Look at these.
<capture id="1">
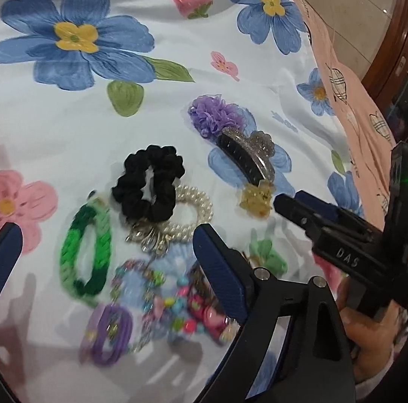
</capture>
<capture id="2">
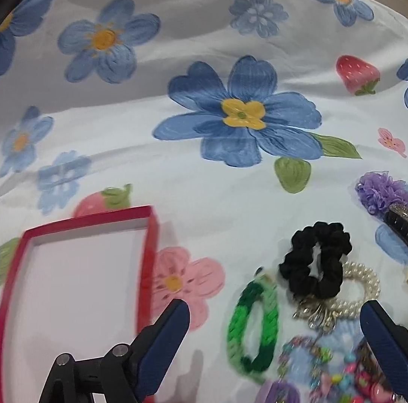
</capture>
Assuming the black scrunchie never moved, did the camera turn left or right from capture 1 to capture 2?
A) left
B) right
A

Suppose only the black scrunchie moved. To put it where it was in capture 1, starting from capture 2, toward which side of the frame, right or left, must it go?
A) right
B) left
B

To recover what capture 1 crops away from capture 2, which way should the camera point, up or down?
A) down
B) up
B

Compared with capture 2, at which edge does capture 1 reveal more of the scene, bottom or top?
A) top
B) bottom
B

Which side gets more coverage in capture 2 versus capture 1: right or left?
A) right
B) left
B

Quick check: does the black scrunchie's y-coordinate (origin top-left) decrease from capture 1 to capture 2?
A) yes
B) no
B

